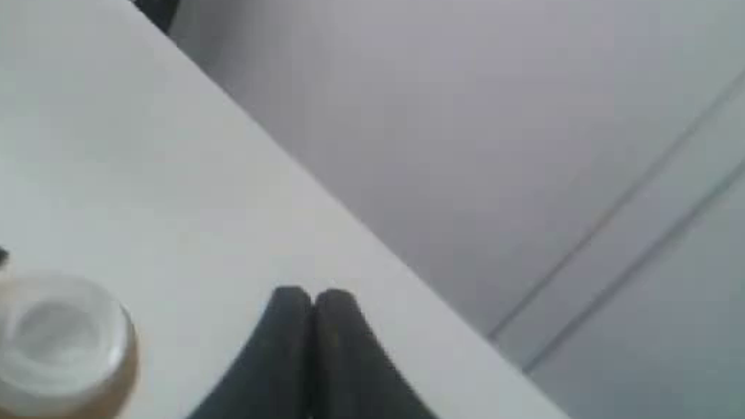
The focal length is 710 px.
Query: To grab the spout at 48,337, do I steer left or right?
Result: left
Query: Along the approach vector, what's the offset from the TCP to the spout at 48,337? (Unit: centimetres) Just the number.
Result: 1.9
